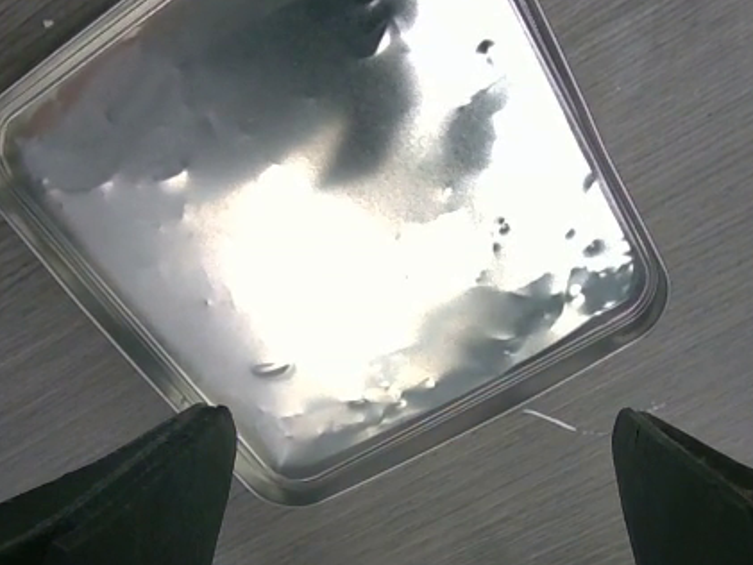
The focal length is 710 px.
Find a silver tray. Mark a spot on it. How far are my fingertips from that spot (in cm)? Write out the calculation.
Where the fingertips would meet: at (422, 421), depth: about 14.9 cm
Silver tray: at (315, 174), depth: about 24.2 cm
Forward = object depth - fingertip depth = 24.2 - 14.9 = 9.3 cm
Right of the fingertips: about -3.9 cm
Down from the fingertips: about -7.3 cm
Straight-line distance = sqrt(forward^2 + right^2 + down^2) = sqrt(9.3^2 + (-3.9)^2 + (-7.3)^2) = 12.4 cm
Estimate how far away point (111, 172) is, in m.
0.239
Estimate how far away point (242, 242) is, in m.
0.252
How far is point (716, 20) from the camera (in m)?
0.224
